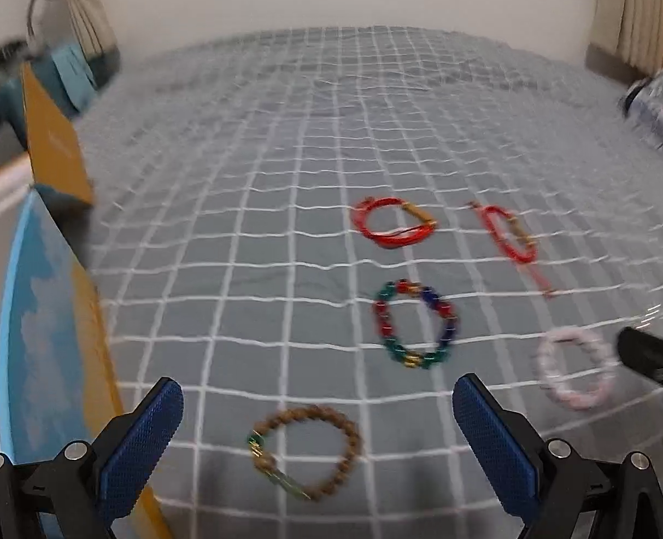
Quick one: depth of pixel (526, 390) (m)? 0.181 m.
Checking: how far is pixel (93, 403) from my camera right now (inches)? 5.7 in.
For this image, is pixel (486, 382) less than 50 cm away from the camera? Yes.
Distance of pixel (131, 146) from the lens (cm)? 49.2 cm.
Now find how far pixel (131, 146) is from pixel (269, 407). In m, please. 0.535 m.
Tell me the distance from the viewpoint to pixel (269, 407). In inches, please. 7.2 in.
